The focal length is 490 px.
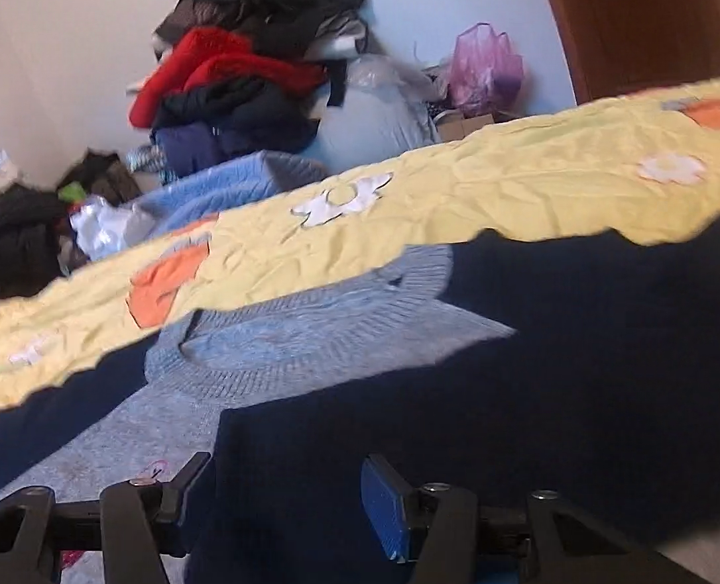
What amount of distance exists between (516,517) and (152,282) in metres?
0.450

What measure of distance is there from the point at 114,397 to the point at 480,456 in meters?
0.245

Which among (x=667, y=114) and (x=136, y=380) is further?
(x=667, y=114)

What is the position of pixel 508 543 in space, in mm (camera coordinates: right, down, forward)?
(29, 46, 81)

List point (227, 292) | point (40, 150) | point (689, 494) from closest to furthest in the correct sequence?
point (689, 494) → point (227, 292) → point (40, 150)

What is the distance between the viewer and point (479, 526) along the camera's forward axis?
0.267 ft

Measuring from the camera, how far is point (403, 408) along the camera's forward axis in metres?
0.197

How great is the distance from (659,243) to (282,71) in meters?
1.530

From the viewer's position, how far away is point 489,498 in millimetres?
149

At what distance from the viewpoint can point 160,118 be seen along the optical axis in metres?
1.552

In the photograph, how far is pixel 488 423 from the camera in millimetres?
176

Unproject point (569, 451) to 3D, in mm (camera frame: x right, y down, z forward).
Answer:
(74, 53, 153)

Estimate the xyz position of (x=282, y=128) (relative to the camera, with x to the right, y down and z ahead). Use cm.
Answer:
(-23.6, -53.5, 152.6)

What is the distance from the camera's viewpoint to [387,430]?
0.189 metres

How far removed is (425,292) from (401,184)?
19.8cm

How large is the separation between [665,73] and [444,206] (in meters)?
2.105

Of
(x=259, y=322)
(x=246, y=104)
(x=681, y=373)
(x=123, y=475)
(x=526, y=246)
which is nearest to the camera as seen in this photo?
(x=681, y=373)

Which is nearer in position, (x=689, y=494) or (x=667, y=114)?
(x=689, y=494)

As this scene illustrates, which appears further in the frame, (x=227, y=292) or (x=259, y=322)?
(x=227, y=292)

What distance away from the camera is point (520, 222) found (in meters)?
0.321

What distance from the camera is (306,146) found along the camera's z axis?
1.631m

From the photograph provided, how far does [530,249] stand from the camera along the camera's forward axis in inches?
11.03

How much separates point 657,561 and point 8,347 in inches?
23.75
